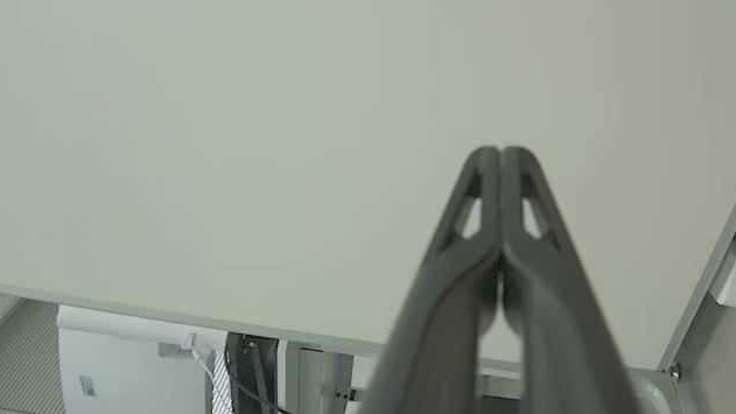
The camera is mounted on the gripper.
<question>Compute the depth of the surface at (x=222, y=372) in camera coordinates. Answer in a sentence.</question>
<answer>The z-distance from the camera to the surface at (x=222, y=372) is 1.367 m.</answer>
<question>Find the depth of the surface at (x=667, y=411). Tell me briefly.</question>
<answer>The scene depth at the surface at (x=667, y=411) is 0.915 m.</answer>
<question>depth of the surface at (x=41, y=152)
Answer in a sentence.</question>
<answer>As far as I can tell, the surface at (x=41, y=152) is 0.925 m from the camera.</answer>
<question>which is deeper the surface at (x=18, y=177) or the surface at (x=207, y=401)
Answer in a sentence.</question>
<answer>Between the surface at (x=18, y=177) and the surface at (x=207, y=401), the more distant from the lens is the surface at (x=207, y=401).</answer>
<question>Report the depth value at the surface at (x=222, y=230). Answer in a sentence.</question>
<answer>Relative to the camera, the surface at (x=222, y=230) sits at a depth of 0.953 m.</answer>
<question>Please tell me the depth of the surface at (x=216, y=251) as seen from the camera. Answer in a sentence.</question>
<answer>Relative to the camera, the surface at (x=216, y=251) sits at a depth of 0.981 m.</answer>
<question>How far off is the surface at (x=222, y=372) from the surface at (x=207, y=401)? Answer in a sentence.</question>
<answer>The real-world distance between the surface at (x=207, y=401) and the surface at (x=222, y=372) is approximately 0.133 m.</answer>
